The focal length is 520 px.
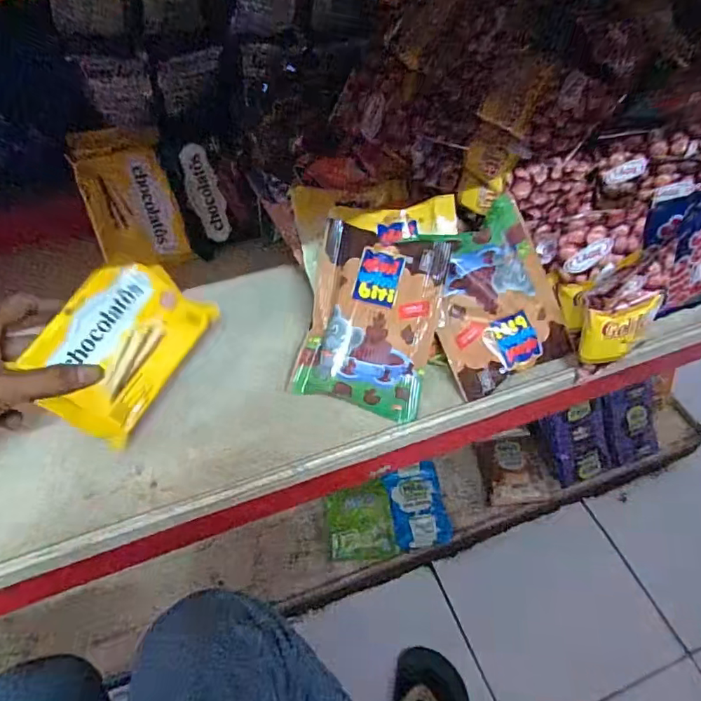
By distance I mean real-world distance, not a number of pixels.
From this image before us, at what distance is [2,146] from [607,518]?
1.402m

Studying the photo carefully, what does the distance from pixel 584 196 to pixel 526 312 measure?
0.119 m

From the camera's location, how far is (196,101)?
1.872 ft

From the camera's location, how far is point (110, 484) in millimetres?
415

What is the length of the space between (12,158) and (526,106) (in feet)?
1.737

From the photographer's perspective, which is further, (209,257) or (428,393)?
(209,257)

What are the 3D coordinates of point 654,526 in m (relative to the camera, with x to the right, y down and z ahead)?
(0.695, 0.403, 1.187)

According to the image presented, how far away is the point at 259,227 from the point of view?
57.9 cm

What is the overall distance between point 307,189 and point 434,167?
12.3 centimetres

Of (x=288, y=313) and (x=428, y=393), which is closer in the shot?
(x=428, y=393)

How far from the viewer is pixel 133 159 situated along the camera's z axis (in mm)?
527

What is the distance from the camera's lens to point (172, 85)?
21.98 inches

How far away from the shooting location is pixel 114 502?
40.5 centimetres

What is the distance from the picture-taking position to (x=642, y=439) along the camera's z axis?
2.874 ft

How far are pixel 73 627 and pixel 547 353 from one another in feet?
2.486

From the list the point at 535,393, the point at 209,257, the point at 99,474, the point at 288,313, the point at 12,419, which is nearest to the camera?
the point at 12,419

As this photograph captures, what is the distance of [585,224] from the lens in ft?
1.429

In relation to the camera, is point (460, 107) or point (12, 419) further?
point (460, 107)

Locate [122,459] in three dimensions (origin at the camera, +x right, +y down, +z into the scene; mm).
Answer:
(-186, 89, 424)

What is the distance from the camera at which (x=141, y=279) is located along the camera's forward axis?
1.340 feet

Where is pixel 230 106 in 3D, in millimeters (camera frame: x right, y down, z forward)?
(-134, -274, 581)

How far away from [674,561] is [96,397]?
1249 mm

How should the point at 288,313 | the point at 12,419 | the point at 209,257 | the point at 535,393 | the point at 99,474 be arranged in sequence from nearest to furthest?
the point at 12,419 < the point at 99,474 < the point at 535,393 < the point at 288,313 < the point at 209,257
